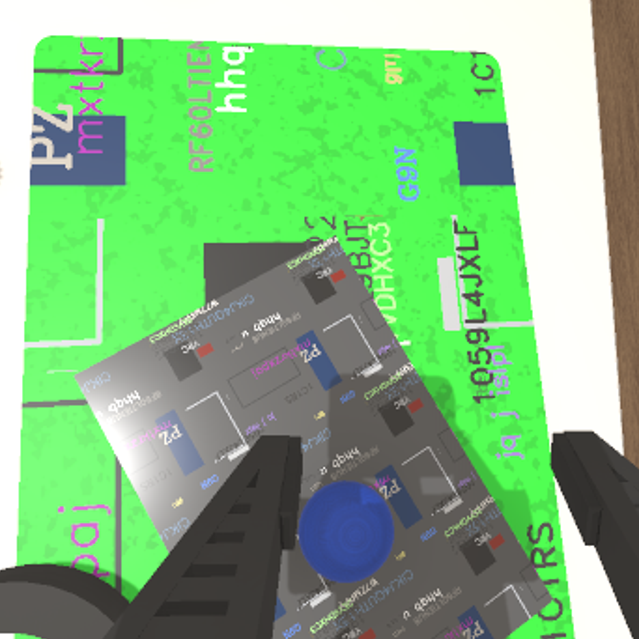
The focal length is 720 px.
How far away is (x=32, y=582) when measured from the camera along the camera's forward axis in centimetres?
29.8

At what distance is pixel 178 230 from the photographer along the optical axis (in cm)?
37.7

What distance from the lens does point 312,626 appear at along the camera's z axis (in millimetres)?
343

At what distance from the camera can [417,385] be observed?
0.37 metres

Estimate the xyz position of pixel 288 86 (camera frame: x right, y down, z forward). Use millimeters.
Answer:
(-17, -131, 400)

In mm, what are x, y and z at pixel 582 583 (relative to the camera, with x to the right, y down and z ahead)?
(136, 136, 379)

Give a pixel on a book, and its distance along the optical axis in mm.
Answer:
[354, 426], 361 mm

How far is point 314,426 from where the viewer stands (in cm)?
35.8

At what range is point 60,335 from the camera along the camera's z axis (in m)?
0.36

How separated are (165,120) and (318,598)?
0.25m

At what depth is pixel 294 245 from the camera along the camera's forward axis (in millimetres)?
384

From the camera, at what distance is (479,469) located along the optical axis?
1.241ft

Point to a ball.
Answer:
[346,531]
